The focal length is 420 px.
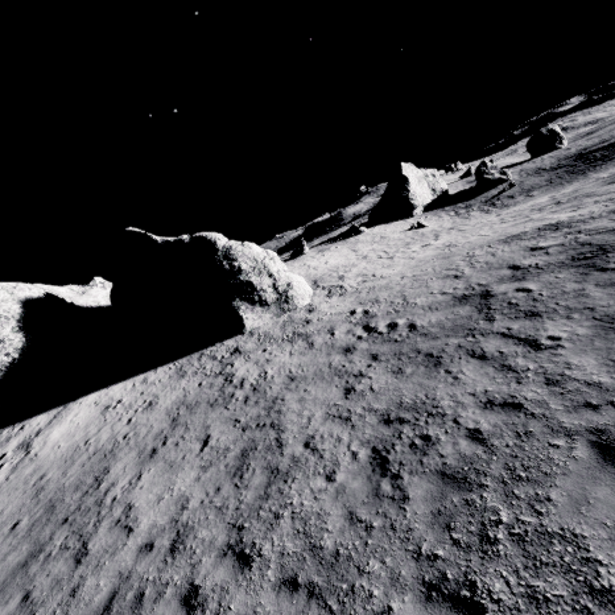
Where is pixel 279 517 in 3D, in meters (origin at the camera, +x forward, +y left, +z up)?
(8.32, 0.54, -4.13)

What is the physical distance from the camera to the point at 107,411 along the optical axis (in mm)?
18810

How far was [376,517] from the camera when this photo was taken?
716 cm

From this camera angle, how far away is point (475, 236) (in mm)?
26628

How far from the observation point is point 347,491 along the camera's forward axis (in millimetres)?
8142

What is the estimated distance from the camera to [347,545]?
690cm

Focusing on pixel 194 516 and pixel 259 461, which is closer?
pixel 194 516

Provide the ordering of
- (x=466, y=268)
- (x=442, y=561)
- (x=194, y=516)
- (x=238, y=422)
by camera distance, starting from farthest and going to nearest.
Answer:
(x=466, y=268) > (x=238, y=422) > (x=194, y=516) > (x=442, y=561)

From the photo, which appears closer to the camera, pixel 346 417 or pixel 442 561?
pixel 442 561

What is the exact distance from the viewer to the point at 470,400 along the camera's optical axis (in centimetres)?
903

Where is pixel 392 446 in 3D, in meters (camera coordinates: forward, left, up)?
(8.80, -1.80, -2.92)

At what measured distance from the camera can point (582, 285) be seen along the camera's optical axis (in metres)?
11.7

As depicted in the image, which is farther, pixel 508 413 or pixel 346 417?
pixel 346 417

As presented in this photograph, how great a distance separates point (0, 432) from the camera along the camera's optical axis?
2054 centimetres

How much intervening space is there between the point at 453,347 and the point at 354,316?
7303 mm

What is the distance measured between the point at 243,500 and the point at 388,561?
13.4 ft

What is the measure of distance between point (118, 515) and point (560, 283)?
1395cm

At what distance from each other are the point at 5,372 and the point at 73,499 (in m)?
12.0

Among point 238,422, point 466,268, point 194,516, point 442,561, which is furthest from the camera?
point 466,268

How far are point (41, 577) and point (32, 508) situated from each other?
4206 millimetres

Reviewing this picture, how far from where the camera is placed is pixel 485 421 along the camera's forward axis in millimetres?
8165

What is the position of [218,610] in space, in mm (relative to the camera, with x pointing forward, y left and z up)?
(6877, 1421, -4887)

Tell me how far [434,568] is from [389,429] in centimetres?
374
